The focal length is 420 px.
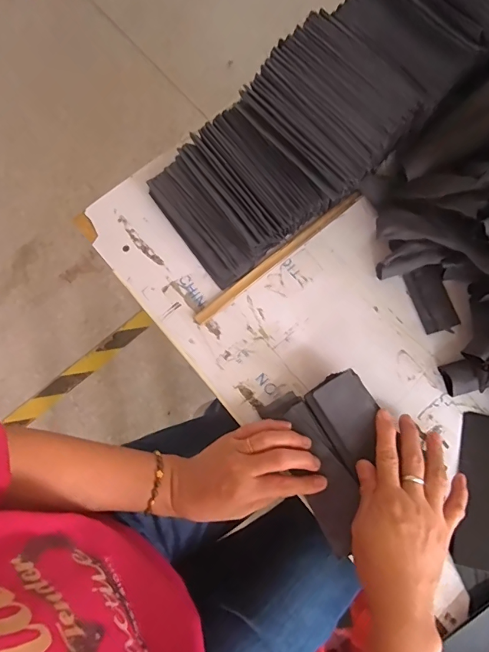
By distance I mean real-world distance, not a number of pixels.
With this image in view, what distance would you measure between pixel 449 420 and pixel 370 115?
0.329 metres

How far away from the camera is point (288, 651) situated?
1.477 feet

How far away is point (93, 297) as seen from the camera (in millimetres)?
1305

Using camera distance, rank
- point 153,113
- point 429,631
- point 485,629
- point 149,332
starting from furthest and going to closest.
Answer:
1. point 153,113
2. point 149,332
3. point 485,629
4. point 429,631

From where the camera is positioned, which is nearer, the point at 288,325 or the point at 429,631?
the point at 429,631

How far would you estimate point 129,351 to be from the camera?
4.068 ft

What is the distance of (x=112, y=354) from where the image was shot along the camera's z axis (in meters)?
1.244

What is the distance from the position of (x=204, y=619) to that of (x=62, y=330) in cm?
99.1

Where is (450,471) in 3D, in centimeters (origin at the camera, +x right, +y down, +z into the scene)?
(21.3, 15.0, 43.6)

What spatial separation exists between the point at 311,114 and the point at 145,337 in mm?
916

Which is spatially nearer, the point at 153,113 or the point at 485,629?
the point at 485,629

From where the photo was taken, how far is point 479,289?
0.430 metres

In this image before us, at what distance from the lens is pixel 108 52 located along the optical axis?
5.671 feet

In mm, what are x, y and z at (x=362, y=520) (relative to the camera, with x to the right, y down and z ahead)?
(107, 176, 382)

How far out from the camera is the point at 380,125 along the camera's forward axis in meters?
0.427

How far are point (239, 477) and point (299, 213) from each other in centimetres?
28.1

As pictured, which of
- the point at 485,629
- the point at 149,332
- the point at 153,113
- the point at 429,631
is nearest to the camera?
the point at 429,631

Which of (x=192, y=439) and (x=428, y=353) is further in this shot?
(x=192, y=439)

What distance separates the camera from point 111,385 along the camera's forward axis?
1.213 m

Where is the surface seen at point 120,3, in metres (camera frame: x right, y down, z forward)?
(-0.469, -1.219, 1.602)

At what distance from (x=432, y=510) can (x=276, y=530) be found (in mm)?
221

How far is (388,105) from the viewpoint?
0.425m

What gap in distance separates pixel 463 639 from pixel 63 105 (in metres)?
2.174
